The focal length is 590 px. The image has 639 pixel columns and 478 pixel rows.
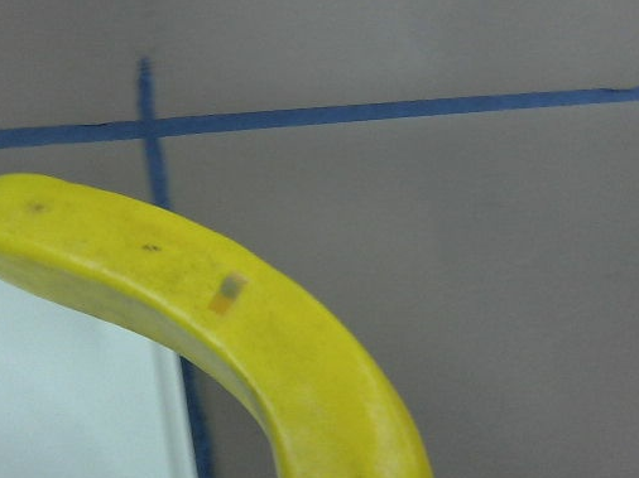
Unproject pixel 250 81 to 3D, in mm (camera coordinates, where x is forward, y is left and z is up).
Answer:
(326, 38, 88)

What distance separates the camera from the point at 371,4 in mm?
351

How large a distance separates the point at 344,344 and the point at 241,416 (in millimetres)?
172

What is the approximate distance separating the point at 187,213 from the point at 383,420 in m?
0.198

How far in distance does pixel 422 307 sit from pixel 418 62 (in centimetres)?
14.7

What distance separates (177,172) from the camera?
0.309m

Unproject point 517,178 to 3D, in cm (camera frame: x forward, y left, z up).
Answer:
(35.7, -12.0, 3.7)

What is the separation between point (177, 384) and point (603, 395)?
245mm

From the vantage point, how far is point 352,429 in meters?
0.132

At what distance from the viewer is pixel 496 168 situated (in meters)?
0.355

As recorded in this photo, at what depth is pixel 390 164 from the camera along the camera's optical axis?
0.339 m

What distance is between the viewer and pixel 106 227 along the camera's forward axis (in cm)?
16.1

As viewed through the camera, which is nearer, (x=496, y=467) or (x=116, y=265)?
(x=116, y=265)

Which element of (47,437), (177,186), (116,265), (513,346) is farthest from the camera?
(513,346)

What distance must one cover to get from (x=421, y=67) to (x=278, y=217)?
12.9 centimetres

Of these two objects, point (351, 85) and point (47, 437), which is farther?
point (351, 85)

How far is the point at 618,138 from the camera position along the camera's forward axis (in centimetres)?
37.9

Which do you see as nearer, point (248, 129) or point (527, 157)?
point (248, 129)

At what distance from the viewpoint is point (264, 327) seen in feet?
0.466

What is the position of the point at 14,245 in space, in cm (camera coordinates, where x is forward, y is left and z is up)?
(16.1, 8.4, -0.2)

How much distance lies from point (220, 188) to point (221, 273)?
0.170 metres

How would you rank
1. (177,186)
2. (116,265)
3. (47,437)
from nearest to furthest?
(116,265) → (47,437) → (177,186)

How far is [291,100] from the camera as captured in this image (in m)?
0.330
